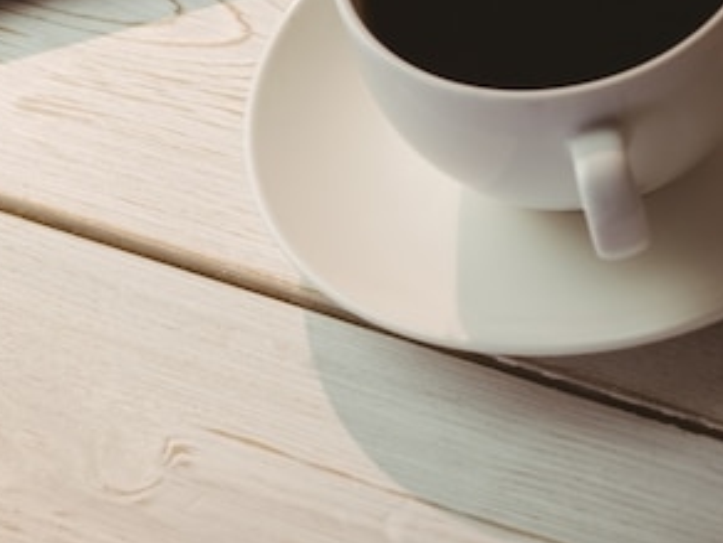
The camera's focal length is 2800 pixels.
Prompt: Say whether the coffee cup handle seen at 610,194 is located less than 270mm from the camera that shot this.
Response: No

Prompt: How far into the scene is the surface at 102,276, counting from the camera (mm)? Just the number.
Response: 675

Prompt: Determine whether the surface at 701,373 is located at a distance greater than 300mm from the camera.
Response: Yes

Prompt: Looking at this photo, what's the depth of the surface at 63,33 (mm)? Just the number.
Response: 720

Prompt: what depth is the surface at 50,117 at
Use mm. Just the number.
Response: 706

